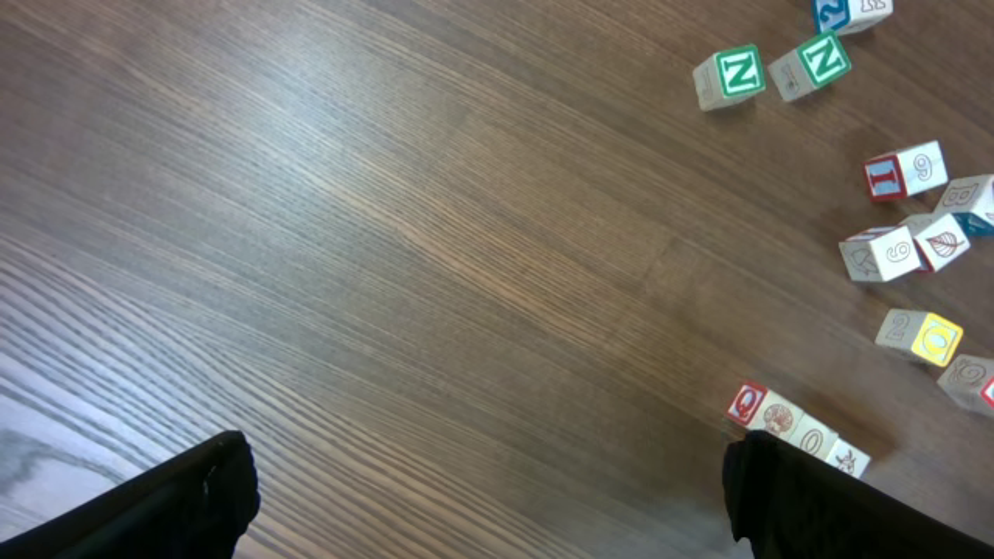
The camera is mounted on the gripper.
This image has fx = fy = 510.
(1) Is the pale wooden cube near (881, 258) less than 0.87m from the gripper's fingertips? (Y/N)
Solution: Y.
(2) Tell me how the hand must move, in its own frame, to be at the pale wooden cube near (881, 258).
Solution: Right: 0.257m; down: 0.062m; forward: 0.236m.
